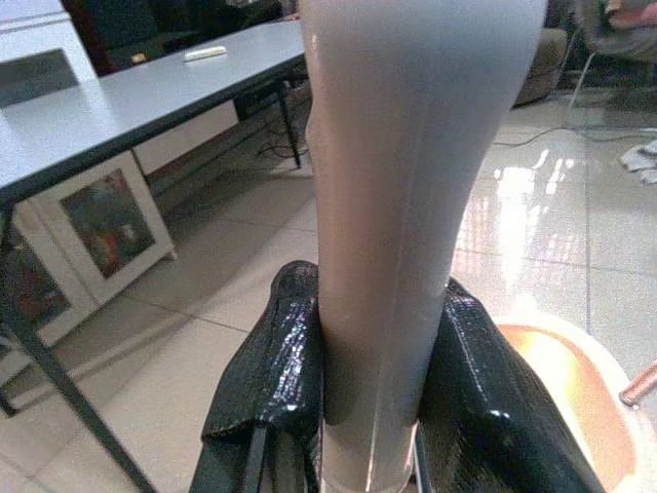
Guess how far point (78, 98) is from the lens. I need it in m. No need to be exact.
It's roughly 0.91 m from the lens.
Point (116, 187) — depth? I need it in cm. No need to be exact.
That's 124 cm.
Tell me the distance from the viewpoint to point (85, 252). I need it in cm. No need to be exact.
It's roughly 117 cm from the lens.
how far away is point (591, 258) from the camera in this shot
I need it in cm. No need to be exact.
I'd say 106 cm.
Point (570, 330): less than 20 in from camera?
yes
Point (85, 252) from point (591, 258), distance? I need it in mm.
It comes to 1367 mm.
